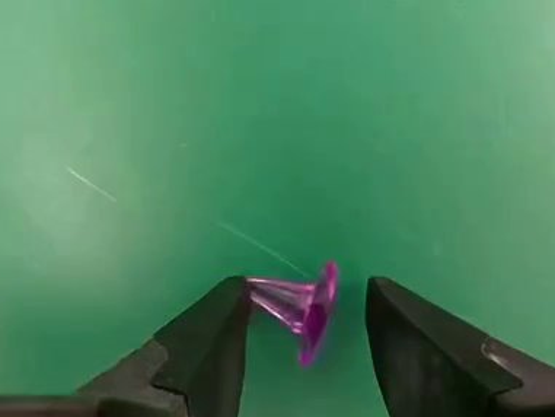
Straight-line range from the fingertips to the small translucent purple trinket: 4 mm.
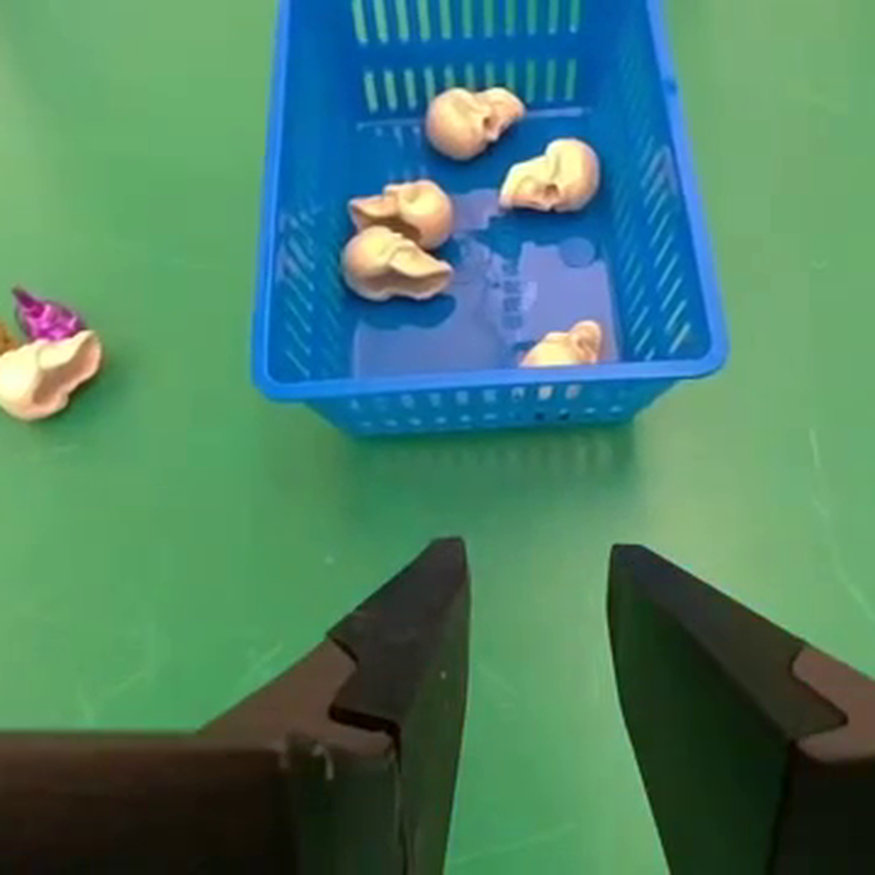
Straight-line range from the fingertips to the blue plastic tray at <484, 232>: 184 mm.
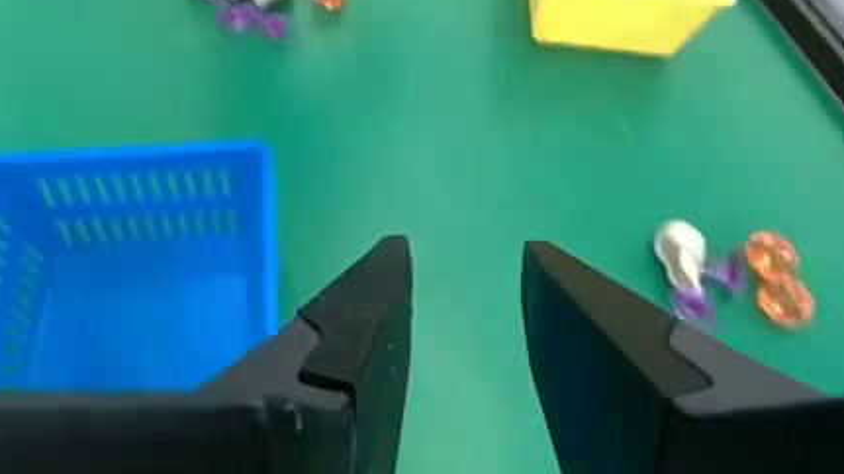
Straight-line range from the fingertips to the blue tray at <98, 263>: 228 mm.
